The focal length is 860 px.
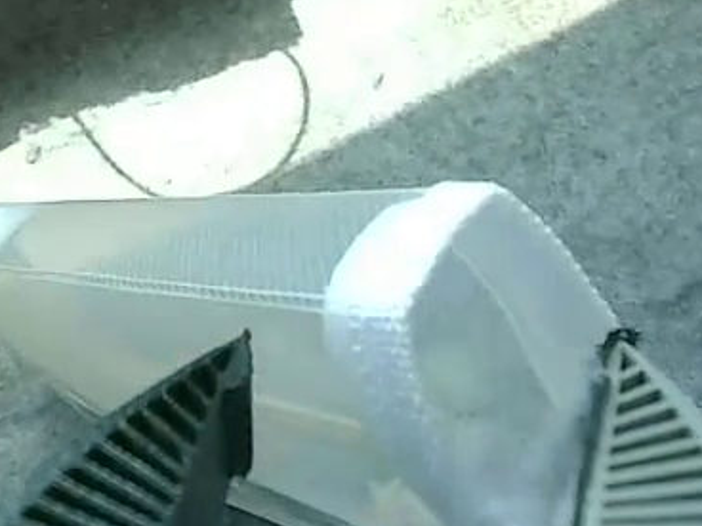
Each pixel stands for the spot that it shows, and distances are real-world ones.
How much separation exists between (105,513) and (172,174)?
283 millimetres

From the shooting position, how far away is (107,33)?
0.40 m

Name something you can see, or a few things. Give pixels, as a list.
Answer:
- see-through pouch (262, 283)

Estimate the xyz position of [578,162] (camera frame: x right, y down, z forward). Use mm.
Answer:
(94, -42, 362)

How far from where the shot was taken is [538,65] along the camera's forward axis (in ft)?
1.25

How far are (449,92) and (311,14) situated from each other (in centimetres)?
7.7

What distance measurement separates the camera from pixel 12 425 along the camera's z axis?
1.048ft

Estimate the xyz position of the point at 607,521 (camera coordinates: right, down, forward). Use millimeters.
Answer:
(25, 25, 88)

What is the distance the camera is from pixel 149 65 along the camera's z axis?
388 millimetres

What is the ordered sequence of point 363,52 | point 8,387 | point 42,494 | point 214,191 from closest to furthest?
point 42,494 → point 8,387 → point 214,191 → point 363,52

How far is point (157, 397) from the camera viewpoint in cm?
11.2

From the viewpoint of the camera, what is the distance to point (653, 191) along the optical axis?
355 millimetres

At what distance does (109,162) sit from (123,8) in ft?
0.28

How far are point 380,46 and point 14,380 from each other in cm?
21.2

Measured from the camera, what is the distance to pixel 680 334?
1.083ft

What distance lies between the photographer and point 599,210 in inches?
13.86

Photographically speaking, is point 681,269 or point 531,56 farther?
point 531,56

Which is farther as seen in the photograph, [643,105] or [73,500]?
[643,105]
